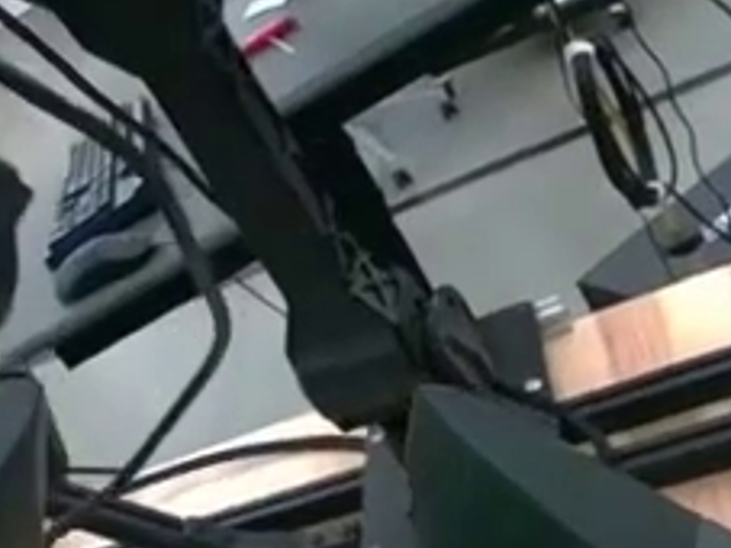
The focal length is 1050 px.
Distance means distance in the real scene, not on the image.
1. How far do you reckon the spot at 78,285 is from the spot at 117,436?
163.5cm
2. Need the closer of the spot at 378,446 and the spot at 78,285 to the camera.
the spot at 378,446
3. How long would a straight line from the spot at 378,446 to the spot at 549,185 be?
215.1cm
